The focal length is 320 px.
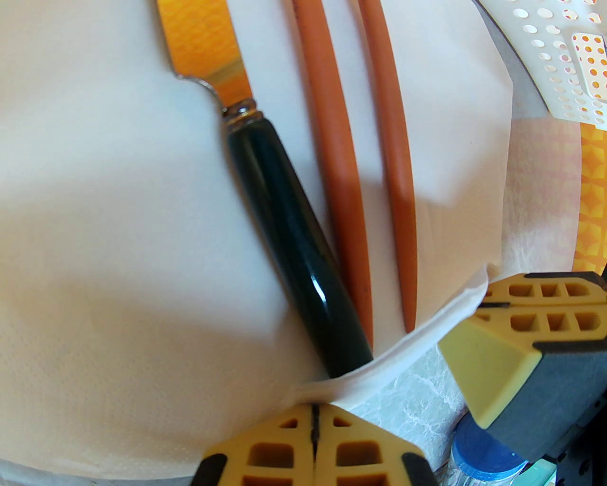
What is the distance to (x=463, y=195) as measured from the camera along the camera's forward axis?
4.53 inches

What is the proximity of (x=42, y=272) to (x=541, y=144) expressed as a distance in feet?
0.927

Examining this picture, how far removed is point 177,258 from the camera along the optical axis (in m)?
0.061

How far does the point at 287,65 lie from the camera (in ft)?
0.208

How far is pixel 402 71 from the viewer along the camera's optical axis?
0.274 feet

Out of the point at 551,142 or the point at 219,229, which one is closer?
the point at 219,229

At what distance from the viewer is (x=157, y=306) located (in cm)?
6.0

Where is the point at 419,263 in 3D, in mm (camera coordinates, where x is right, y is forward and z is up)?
(39, 104, -3)

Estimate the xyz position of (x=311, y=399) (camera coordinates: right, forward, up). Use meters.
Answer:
(0.002, 0.085, -0.042)

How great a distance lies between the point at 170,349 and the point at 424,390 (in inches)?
4.82

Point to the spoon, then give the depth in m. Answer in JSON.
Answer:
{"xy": [393, 143], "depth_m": 0.082}

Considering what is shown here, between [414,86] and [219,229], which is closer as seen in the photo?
[219,229]

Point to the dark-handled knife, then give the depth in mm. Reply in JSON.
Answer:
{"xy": [294, 247], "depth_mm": 68}

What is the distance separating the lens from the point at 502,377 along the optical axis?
2.83 inches

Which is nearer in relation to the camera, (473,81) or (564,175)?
(473,81)

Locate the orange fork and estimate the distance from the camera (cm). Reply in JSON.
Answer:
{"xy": [341, 157], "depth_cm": 7.2}

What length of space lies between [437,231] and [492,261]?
6.5cm

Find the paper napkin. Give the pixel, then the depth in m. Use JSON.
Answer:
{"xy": [95, 214], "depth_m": 0.049}

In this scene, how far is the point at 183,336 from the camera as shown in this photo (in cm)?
6.5

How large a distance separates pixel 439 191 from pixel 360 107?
46 mm

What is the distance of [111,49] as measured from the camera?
42 millimetres
